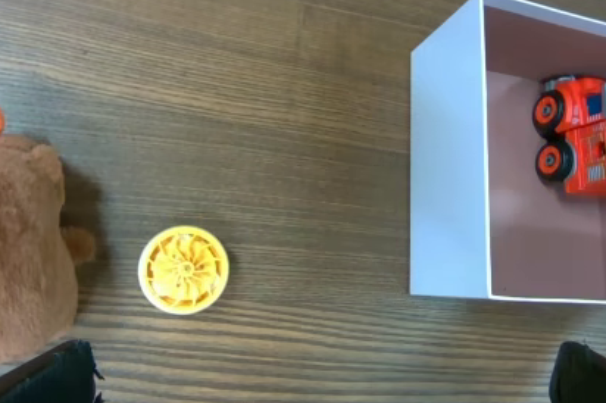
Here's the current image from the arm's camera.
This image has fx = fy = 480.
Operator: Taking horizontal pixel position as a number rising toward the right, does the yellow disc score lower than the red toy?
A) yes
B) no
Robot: A
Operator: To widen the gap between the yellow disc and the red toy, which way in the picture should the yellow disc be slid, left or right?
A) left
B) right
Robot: A
